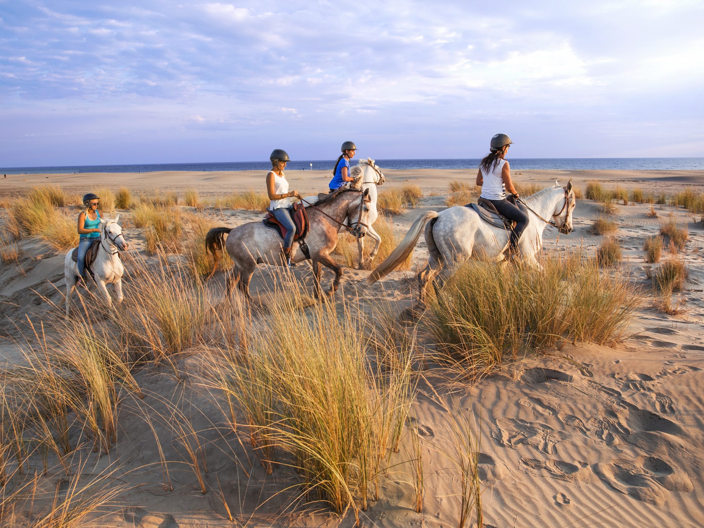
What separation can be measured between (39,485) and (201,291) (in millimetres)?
2490

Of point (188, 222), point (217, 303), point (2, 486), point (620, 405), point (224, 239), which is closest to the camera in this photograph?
point (2, 486)

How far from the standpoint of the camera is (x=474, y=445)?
109 inches

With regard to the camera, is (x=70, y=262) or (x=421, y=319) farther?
(x=70, y=262)

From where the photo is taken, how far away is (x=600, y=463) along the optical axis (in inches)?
105

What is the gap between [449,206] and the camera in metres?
15.2

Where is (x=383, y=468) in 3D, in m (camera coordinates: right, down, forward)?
(0.19, 1.26, 2.48)

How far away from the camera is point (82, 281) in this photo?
5987 mm

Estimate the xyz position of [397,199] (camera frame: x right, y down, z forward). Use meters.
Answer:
(1.68, -2.43, 15.17)

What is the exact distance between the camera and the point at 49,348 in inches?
159

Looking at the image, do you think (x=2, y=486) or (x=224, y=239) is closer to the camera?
(x=2, y=486)

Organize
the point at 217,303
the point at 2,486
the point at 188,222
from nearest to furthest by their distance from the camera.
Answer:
the point at 2,486 < the point at 217,303 < the point at 188,222

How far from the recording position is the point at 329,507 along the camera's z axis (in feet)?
7.61

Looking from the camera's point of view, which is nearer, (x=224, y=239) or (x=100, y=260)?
(x=100, y=260)

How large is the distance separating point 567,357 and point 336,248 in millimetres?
5851

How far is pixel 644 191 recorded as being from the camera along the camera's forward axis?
69.7 ft

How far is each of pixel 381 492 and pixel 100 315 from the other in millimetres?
5649

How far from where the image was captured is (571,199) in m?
6.25

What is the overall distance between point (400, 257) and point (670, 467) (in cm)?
351

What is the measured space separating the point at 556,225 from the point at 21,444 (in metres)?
6.72

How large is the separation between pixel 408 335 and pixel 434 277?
5.87 feet

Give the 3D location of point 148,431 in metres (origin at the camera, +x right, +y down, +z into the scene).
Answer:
(-1.56, 1.28, 3.05)

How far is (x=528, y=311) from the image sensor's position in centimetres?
377
